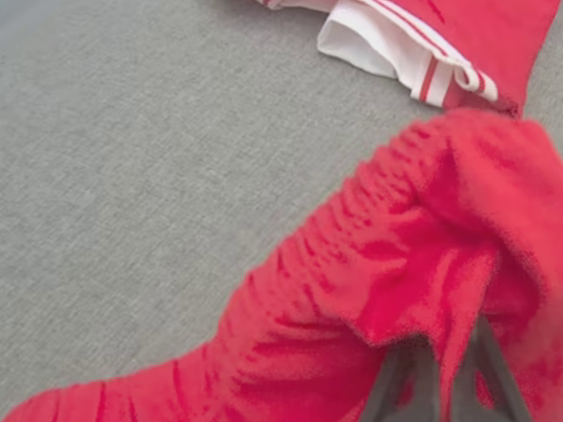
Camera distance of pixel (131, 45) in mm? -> 343 millimetres
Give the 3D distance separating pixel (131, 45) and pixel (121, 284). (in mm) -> 145 millimetres
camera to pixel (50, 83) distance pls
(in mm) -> 336 millimetres
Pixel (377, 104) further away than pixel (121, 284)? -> yes
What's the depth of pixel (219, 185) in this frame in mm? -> 272 millimetres
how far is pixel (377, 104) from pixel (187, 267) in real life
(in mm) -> 112 millimetres
